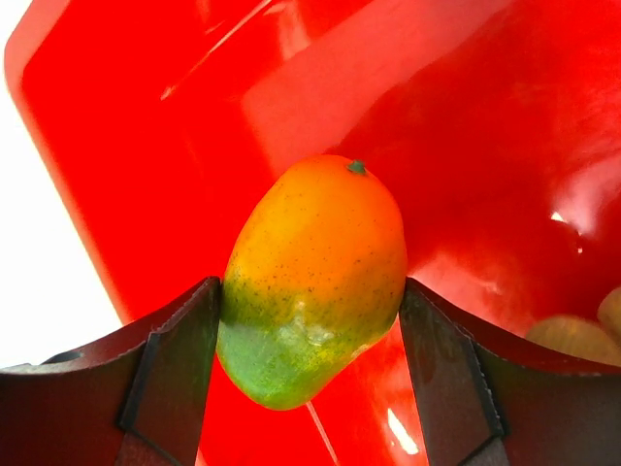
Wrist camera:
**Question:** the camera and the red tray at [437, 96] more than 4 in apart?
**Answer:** yes

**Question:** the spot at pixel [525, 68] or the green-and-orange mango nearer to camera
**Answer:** the green-and-orange mango

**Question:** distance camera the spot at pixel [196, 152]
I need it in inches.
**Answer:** about 8.6 in

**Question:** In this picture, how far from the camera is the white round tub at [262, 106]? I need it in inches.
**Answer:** I can't see the white round tub here.

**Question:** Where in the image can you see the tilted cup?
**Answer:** There isn't a tilted cup in this view.

